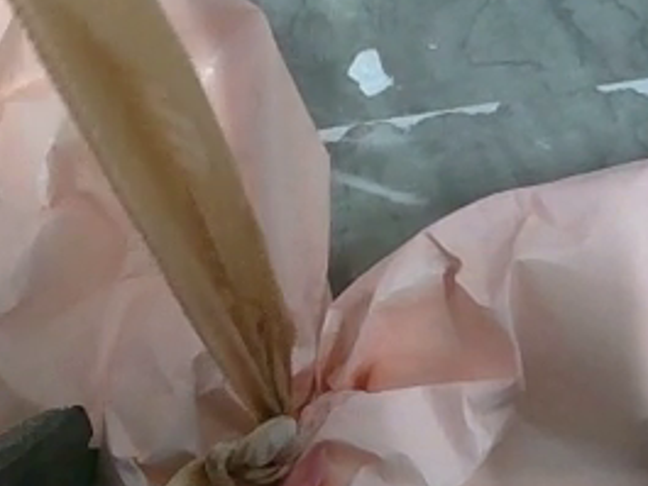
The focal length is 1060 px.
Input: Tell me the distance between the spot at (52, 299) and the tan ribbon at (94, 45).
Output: about 5.7 centimeters
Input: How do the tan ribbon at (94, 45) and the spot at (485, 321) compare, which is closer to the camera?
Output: the tan ribbon at (94, 45)
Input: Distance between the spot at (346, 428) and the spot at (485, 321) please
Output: about 2.4 centimeters
